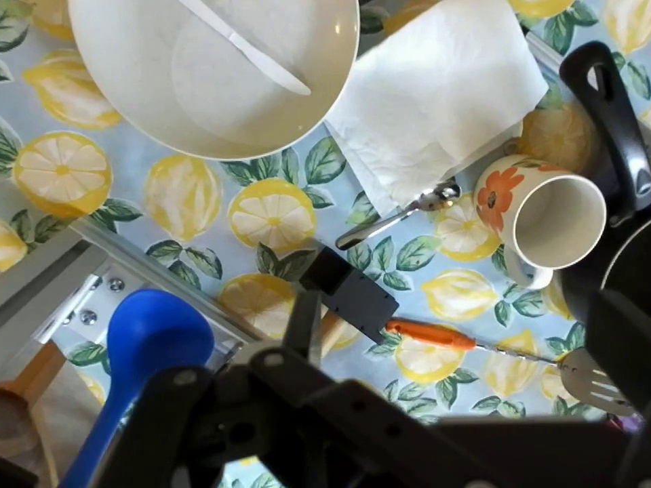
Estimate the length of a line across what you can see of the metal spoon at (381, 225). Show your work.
Actual size ≈ 13.2 cm
Opposite edges: (337, 248), (459, 187)
Size in pixels = √((459 − 337)² + (248 − 187)²) = 136 px
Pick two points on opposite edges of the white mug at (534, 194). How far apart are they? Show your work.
Actual size ≈ 11.0 cm
Opposite edges: (515, 155), (570, 264)
Size in pixels = √((570 − 515)² + (264 − 155)²) = 122 px
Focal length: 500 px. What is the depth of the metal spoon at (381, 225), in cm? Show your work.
Distance = focal length × actual size ÷ size in pixels = 500 × 13.2 ÷ 136 = 48.5 cm
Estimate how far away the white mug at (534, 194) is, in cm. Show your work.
Distance = focal length × actual size ÷ size in pixels = 500 × 11.0 ÷ 122 = 45.1 cm
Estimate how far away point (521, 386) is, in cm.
59.0
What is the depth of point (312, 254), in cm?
49.5
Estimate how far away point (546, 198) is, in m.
0.490
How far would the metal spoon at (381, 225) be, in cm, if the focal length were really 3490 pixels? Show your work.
Distance = focal length × actual size ÷ size in pixels = 3490 × 13.2 ÷ 136 = 338.7 cm
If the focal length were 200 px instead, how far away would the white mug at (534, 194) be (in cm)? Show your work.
Distance = focal length × actual size ÷ size in pixels = 200 × 11.0 ÷ 122 = 18.0 cm
